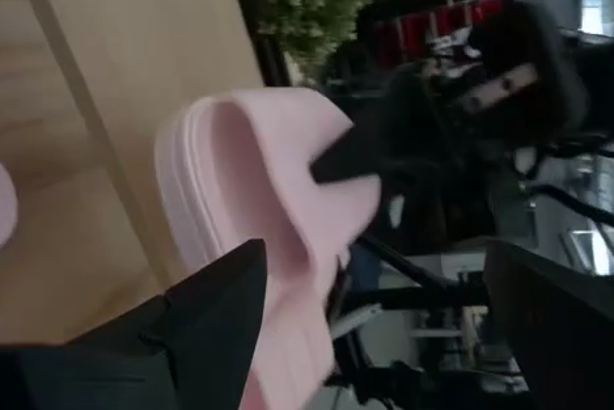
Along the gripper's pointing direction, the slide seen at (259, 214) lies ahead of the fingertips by 78 millimeters.
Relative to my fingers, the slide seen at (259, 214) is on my left.
